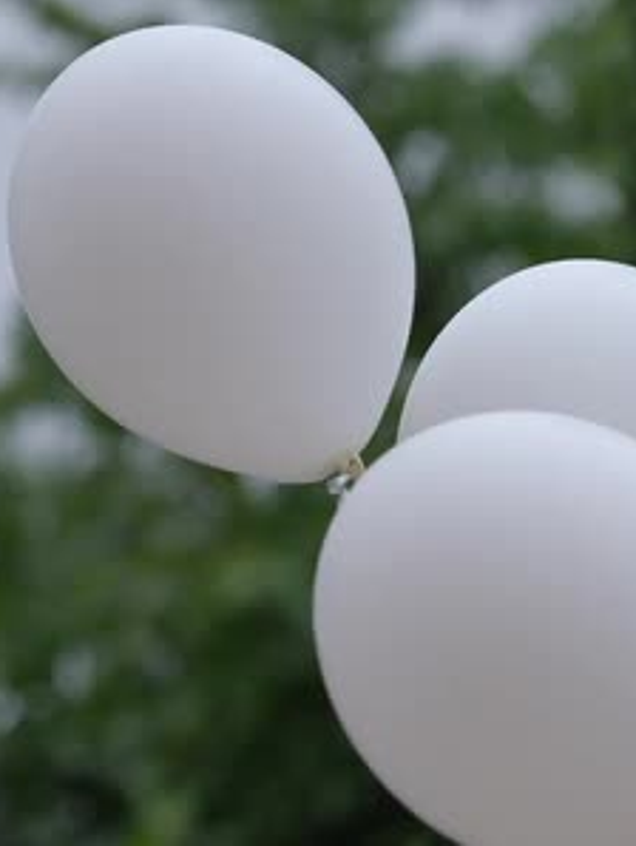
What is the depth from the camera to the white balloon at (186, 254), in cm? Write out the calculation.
Edges: (215, 27), (215, 467)
Physical size parallel to the image plane ≈ 26.5 cm
Size in pixels = 467 - 27 = 440 px
Focal length ≈ 4910 px
Distance from the camera = focal length · physical size / size in pixels = 4910 · 26.5 / 440 = 295.7 cm
